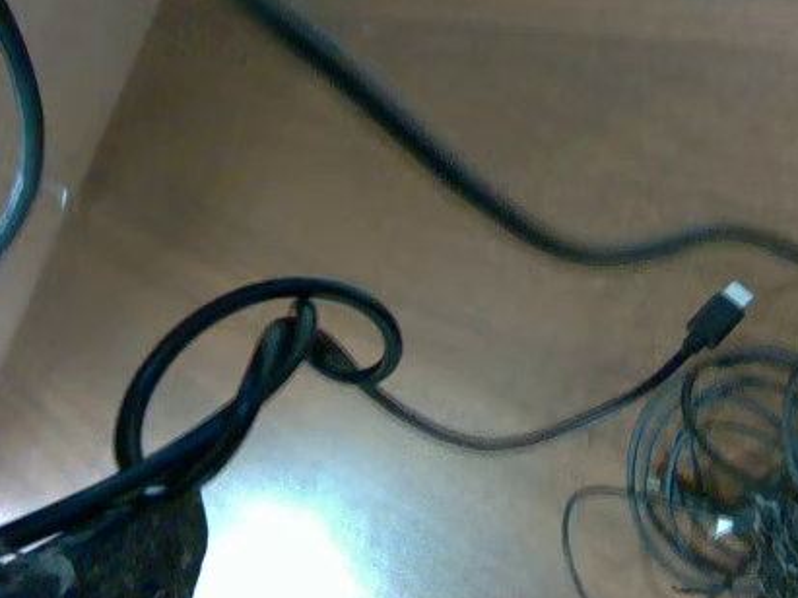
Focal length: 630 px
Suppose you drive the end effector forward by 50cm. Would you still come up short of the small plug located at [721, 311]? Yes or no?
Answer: no
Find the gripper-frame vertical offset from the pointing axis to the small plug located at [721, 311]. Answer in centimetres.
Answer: down by 10.1cm
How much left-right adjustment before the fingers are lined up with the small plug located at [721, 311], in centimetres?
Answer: right by 13.6cm
